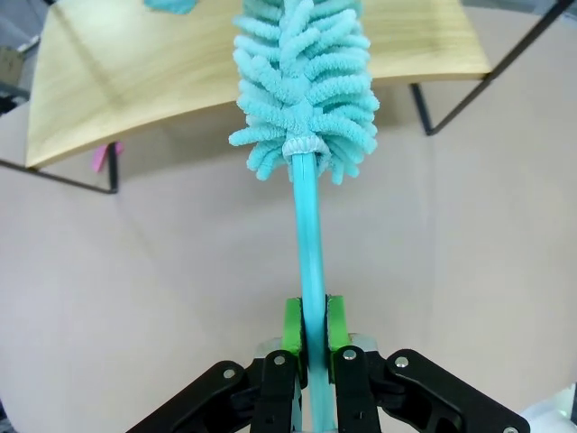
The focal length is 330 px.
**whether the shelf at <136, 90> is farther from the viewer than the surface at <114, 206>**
Nope

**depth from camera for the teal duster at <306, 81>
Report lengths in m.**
0.128 meters

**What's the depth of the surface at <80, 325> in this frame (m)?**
0.368 meters

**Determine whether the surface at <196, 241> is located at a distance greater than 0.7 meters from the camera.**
Nope

